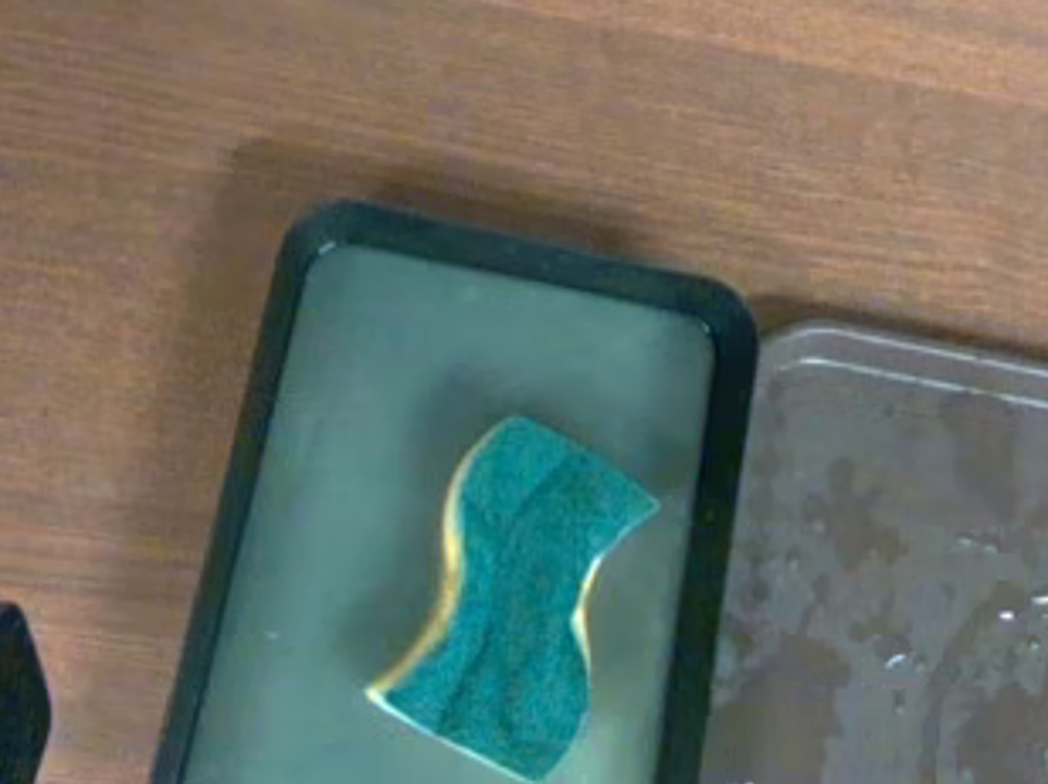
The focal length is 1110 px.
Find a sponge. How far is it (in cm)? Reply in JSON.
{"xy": [490, 680], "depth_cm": 39.0}
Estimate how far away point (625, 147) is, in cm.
49.1
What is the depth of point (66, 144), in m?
0.44
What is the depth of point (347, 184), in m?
0.46
